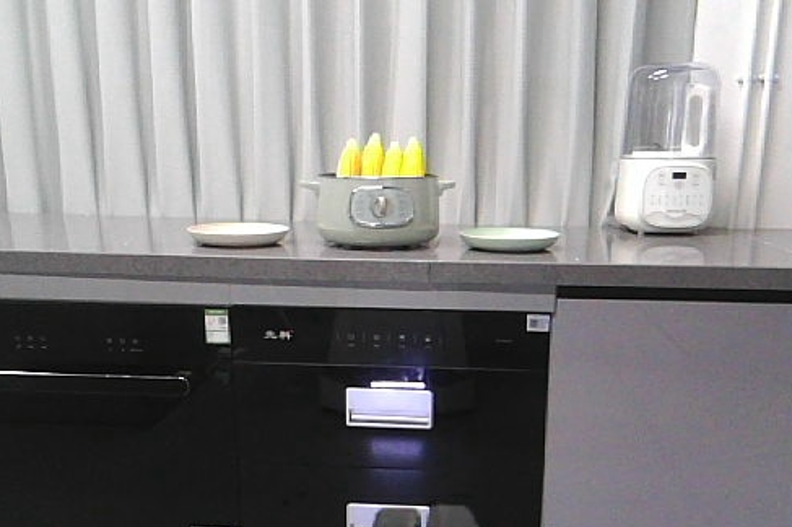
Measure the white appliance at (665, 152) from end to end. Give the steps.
Physical size ≈ 36.1 cm
Edge pixels: (663, 231), (669, 65)
Size in pixels = √((669 - 663)² + (231 - 65)²) = 166 px
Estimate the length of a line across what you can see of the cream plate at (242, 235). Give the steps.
Physical size ≈ 17.7 cm
Edge pixels: (191, 235), (285, 235)
Size in pixels = 285 - 191 = 94 px
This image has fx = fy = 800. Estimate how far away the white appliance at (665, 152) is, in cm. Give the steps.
Distance = focal length · physical size / size in pixels = 800 · 36.1 / 166 = 174.0 cm
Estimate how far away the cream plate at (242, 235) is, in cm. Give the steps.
Distance = focal length · physical size / size in pixels = 800 · 17.7 / 94 = 150.6 cm
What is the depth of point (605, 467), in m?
1.51
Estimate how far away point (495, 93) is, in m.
1.94
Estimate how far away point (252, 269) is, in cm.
144.6
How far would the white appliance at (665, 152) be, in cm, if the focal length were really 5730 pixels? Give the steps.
Distance = focal length · physical size / size in pixels = 5730 · 36.1 / 166 = 1246.1 cm
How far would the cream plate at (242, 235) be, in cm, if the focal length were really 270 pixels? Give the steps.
Distance = focal length · physical size / size in pixels = 270 · 17.7 / 94 = 50.8 cm
